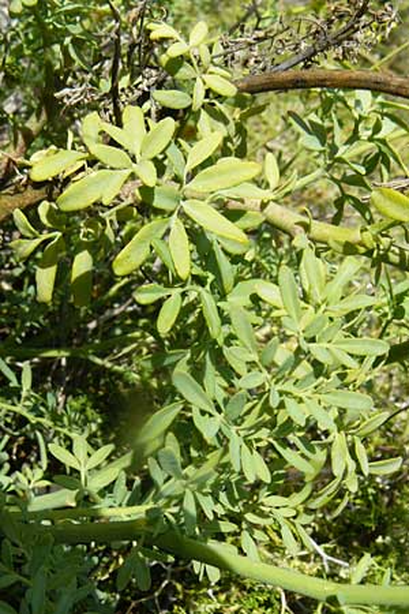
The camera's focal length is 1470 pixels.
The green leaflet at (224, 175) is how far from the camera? around 58.3 cm
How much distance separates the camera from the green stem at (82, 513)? around 63.2 cm
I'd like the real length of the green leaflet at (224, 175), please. around 3.0 cm
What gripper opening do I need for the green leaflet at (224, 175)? around 1.1 cm
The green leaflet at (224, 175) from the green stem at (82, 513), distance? around 16.1 cm
